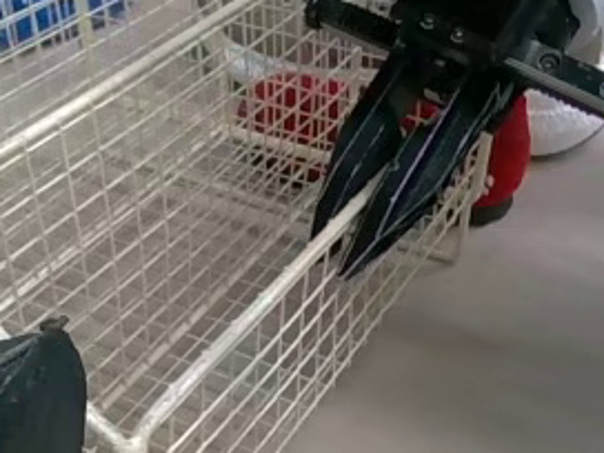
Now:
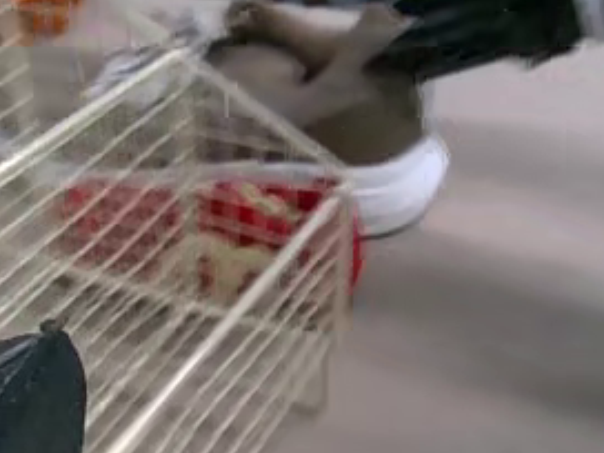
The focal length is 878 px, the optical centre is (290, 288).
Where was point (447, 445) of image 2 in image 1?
[583, 335]
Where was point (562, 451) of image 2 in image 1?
out of view
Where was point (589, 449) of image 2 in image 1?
out of view
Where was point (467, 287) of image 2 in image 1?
out of view
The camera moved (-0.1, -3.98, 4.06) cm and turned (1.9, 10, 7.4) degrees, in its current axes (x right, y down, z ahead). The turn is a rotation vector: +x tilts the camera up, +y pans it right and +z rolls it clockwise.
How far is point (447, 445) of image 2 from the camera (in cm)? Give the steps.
Same point in image 1: (583, 335)
Lens distortion: small
Corrected for the turn = (583, 335) rotated by (-1.9, -10, -7.4) degrees = (426, 335)
Shift in y = 335 - 445 = -110 px
Pixels from centre = 335 - 288 = 47 px
Depth = (focal length · move down - pixels from centre · move ahead) / shift = (878 · (-3.98) - 47 · 4.06) / (-110) = (-3494.44 - 190.82) / (-110) = -3685.26 / (-110) = 33.5 cm
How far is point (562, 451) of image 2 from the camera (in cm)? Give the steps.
Same point in image 1: out of view, so can't triangulate
Depth ≈ 33.3 cm
